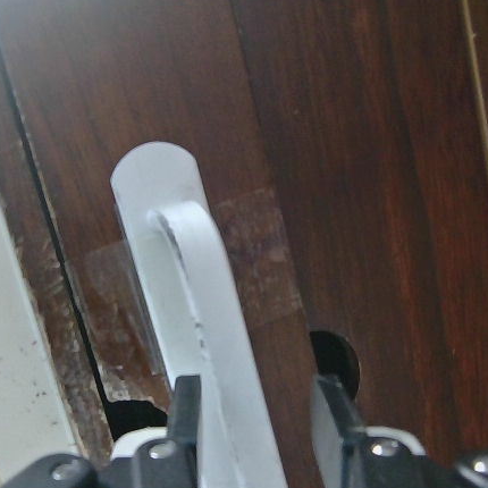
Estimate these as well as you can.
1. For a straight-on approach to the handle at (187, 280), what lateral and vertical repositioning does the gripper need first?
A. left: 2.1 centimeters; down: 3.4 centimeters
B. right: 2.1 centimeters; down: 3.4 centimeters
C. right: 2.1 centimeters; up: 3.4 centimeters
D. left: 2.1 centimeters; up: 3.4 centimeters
D
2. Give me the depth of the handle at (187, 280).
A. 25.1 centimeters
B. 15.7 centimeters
B
